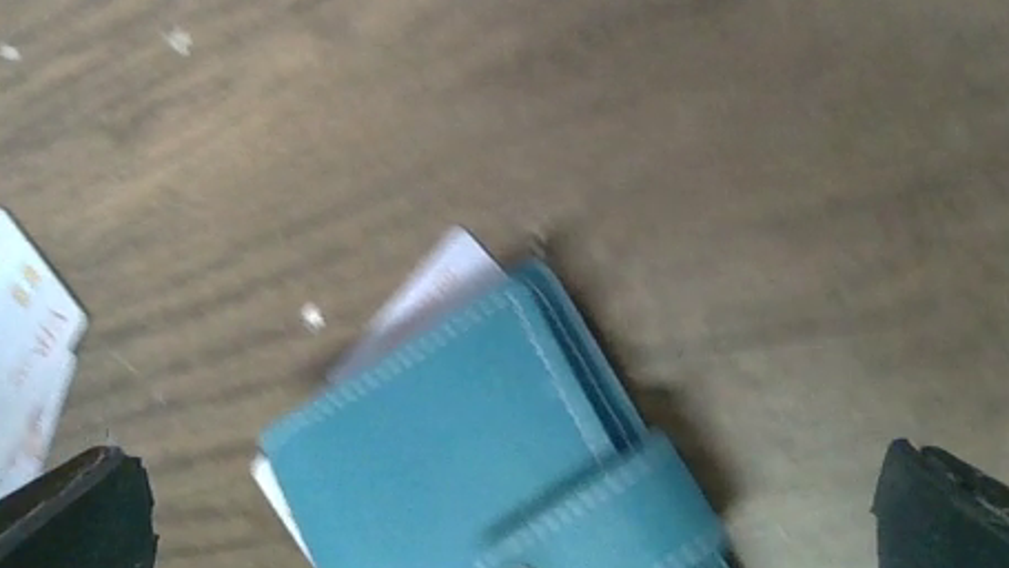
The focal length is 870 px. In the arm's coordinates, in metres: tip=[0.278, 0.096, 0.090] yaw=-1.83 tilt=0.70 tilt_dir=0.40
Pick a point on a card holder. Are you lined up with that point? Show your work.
Card holder: at (515, 542)
Going straight down, the gripper lands at: (705, 405)
Error right in the image ≈ -0.030 m
Error up in the image ≈ -0.023 m
Image right, in the arm's axes = (cos(yaw), sin(yaw)) = (cos(-1.83), sin(-1.83)) = (-0.256, -0.967)
Image up, in the arm's axes = (-sin(yaw), cos(yaw)) = (0.967, -0.256)
Move = error right · image right + error up · image up = -0.030 · (-0.256, -0.967) + (-0.023) · (0.967, -0.256) = (-0.015, 0.035) m
New position = tip + move = (0.278, 0.096) + (-0.015, 0.035) = (0.263, 0.131) m
Length of the move = √((-0.015)² + 0.035²) = 0.038 m
Lined up (within 0.02 m)? 0.038 ≥ 0.02, so no
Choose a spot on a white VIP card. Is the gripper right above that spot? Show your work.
White VIP card: at (3, 338)
Going straight down, the gripper lands at: (705, 405)
Error right in the image ≈ -0.214 m
Error up in the image ≈ 0.005 m
Image right, in the arm's axes = (cos(yaw), sin(yaw)) = (cos(-1.83), sin(-1.83)) = (-0.256, -0.967)
Image up, in the arm's axes = (-sin(yaw), cos(yaw)) = (0.967, -0.256)
Move = error right · image right + error up · image up = -0.214 · (-0.256, -0.967) + 0.005 · (0.967, -0.256) = (0.060, 0.206) m
New position = tip + move = (0.278, 0.096) + (0.060, 0.206) = (0.338, 0.302) m
Length of the move = √(0.060² + 0.206²) = 0.215 m
Lined up (within 0.02 m)? 0.215 ≥ 0.02, so no
